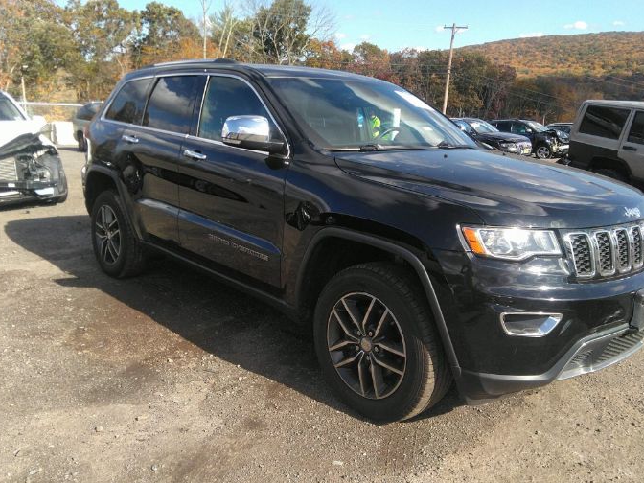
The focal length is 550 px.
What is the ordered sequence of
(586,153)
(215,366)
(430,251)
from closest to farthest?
(430,251), (215,366), (586,153)

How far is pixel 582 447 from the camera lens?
2.82m

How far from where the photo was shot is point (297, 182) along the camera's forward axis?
3116 millimetres

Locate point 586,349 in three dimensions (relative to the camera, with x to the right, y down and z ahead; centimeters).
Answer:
(122, 49, 250)

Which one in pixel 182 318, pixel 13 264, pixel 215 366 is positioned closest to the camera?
pixel 215 366

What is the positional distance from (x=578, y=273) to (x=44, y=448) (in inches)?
106

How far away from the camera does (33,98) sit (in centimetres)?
4326

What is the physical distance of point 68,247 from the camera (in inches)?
247

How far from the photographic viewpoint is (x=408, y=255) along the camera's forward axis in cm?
257

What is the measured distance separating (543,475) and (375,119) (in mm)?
2319

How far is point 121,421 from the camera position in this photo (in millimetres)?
2984

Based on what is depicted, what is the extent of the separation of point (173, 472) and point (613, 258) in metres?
2.32

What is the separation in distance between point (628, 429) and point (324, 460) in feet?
5.51

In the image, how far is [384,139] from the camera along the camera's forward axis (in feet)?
11.6

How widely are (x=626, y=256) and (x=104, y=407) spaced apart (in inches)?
113

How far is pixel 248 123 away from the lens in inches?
126

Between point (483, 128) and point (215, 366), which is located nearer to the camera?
point (215, 366)

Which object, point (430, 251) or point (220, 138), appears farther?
point (220, 138)

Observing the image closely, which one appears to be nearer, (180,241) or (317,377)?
(317,377)

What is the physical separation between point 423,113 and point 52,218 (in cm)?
583

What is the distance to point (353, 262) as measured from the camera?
313cm

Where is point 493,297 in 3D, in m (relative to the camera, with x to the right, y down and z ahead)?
(0.75, 0.24, 2.38)

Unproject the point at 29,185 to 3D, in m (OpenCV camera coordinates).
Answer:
(-4.28, -0.82, 8.06)
